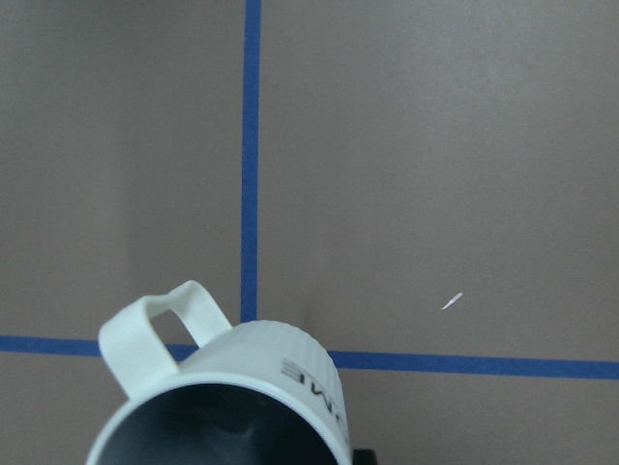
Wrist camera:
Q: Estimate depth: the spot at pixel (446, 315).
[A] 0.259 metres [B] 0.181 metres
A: A
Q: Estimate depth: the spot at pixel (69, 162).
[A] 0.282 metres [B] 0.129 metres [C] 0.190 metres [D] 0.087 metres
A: A
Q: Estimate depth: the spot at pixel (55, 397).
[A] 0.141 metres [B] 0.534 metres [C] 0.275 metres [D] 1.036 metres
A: C
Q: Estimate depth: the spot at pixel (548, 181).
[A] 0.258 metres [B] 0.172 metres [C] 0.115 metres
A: A
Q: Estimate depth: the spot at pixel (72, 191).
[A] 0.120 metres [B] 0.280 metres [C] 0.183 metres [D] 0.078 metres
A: B
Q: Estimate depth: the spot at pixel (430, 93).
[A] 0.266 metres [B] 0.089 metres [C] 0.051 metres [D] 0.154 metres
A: A
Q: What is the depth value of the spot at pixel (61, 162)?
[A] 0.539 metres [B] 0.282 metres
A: B
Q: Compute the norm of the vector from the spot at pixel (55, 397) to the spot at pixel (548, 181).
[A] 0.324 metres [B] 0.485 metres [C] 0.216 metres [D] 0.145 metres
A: A
